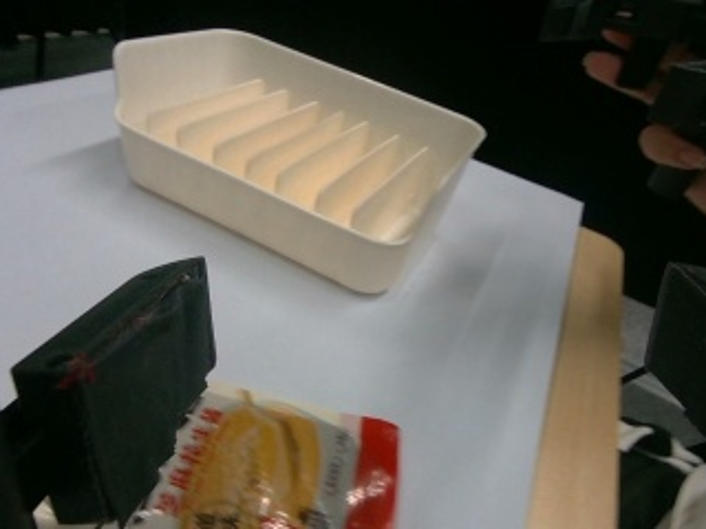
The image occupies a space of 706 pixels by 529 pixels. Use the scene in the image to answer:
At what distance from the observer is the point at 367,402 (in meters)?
0.25

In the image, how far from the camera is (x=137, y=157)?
1.102 ft

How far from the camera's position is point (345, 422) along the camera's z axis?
0.23 m

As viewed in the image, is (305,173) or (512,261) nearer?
(305,173)

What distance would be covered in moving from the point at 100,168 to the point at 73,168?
0.02m

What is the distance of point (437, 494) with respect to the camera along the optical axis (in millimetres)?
218

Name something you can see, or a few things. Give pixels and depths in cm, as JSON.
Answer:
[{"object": "tray", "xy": [296, 166], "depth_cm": 30.6}, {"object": "packet", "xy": [274, 463], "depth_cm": 20.0}]

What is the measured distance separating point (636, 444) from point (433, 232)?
202 millimetres

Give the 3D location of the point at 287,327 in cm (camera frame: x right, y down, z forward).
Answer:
(-3.7, 3.7, 28.2)

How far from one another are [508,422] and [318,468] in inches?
4.45

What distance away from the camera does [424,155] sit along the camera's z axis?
366 mm

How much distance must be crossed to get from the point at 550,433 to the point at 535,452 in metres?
0.02

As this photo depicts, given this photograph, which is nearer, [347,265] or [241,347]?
[241,347]

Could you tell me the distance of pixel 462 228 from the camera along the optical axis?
0.41 metres

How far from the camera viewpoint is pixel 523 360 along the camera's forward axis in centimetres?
30.0

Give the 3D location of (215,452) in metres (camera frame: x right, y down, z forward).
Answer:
(-0.055, 0.075, 0.194)

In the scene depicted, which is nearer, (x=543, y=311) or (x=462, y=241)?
(x=543, y=311)

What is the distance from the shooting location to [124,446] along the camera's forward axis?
6.7cm
